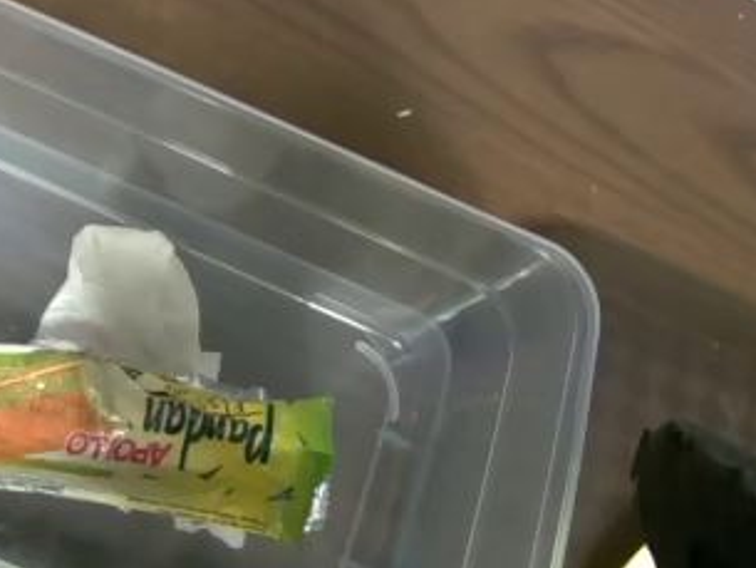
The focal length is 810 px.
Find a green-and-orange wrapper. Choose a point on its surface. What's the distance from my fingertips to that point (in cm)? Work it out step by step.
Where the fingertips would meet: pixel (261, 470), depth: about 9.5 cm
Green-and-orange wrapper: pixel (45, 420), depth: about 24.3 cm
Forward = object depth - fingertip depth = 24.3 - 9.5 = 14.8 cm
Right of the fingertips: about -6.7 cm
Down from the fingertips: about 3.7 cm
Total distance = sqrt(forward^2 + right^2 + down^2) = sqrt(14.8^2 + (-6.7)^2 + 3.7^2) = 16.7 cm
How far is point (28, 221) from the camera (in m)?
0.303
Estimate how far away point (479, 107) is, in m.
0.374
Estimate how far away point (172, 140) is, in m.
0.252
